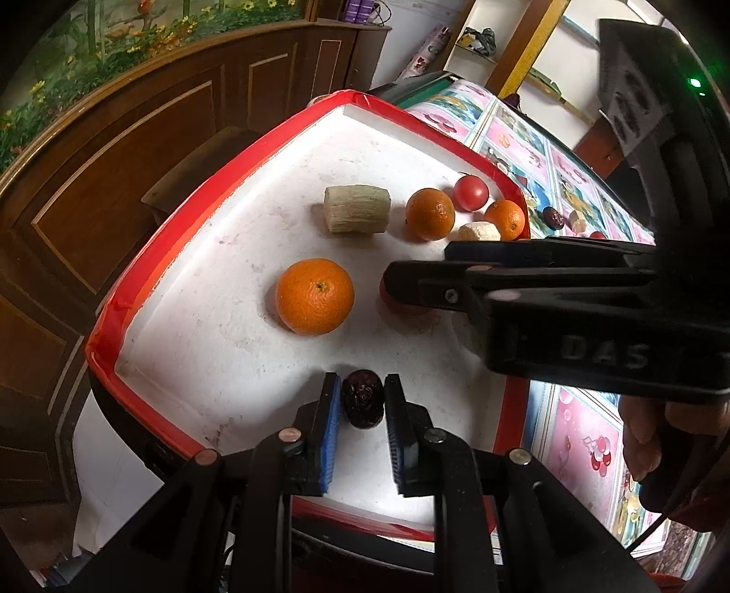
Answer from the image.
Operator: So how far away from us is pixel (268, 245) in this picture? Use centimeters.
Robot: 14.8cm
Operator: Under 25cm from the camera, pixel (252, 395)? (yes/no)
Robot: yes
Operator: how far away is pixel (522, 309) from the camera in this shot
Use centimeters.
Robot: 5.6cm
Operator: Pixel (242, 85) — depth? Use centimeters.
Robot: 68.9cm
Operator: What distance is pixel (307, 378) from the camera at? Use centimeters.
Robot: 12.4cm
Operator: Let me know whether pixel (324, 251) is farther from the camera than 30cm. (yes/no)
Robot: no
